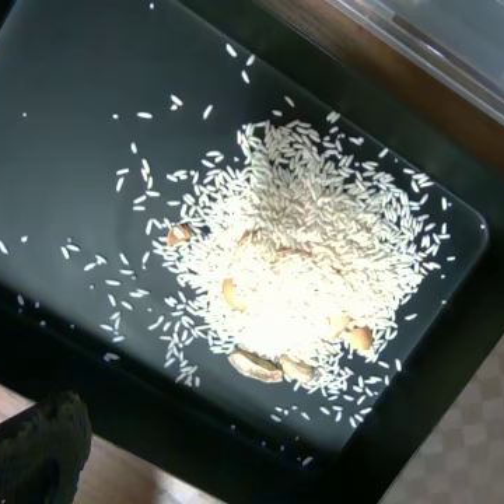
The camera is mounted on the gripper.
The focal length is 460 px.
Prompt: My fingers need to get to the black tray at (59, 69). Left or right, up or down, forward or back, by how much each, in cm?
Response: 10.8 centimetres to the left, 5.7 centimetres up, 14.8 centimetres forward

